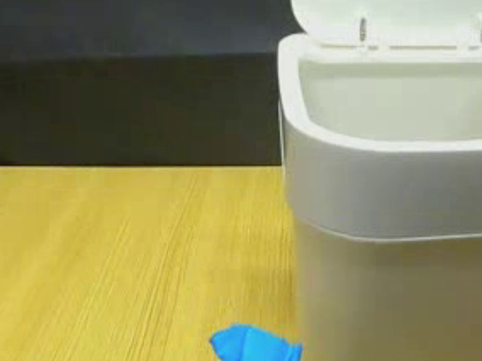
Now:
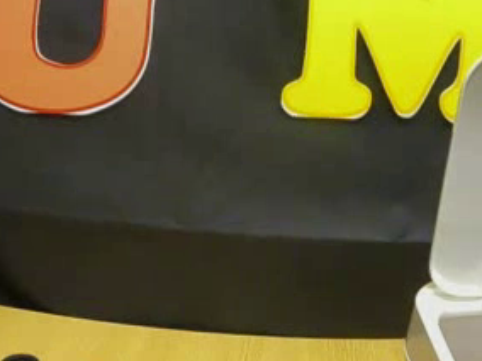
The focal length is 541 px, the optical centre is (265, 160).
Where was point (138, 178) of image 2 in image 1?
[76, 19]
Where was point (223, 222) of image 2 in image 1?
[158, 53]
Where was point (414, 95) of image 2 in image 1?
out of view
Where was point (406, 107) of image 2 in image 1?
out of view
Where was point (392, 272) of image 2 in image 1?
hidden
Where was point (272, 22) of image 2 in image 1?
out of view
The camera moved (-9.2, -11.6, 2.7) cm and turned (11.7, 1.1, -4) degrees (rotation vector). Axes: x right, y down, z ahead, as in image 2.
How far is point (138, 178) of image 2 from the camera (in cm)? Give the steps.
Same point in image 1: (76, 19)
Lens distortion: too large to triangulate
Depth by eye: about 66.2 cm
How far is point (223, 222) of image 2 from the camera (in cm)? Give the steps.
Same point in image 1: (158, 53)
Lens distortion: too large to triangulate
Depth by eye: about 67.4 cm
